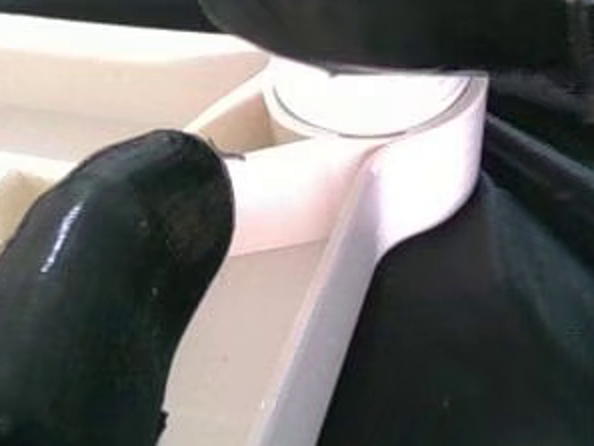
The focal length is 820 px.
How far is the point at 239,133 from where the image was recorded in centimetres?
21.7

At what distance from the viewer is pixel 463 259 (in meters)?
0.221

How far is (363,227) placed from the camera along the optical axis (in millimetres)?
199

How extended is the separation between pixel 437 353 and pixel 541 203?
60 mm

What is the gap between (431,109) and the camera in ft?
0.640

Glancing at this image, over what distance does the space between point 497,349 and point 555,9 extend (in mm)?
101

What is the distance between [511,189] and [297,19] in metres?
0.116

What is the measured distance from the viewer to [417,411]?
192mm

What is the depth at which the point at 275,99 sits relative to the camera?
206mm

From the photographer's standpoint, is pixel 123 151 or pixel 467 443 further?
pixel 467 443

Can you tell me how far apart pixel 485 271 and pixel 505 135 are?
5.0cm

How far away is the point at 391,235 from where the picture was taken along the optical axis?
0.219 m

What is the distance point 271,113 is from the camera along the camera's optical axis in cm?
21.0

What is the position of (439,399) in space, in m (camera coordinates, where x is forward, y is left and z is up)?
(0.193, -0.033, -0.041)

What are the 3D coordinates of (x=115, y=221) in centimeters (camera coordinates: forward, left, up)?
(7.5, 1.7, 0.0)

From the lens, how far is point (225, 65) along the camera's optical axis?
24.8 centimetres

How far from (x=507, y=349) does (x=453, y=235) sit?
1.55 inches

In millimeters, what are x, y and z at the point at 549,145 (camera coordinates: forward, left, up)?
(243, -77, 24)

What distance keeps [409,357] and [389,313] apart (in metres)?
0.014
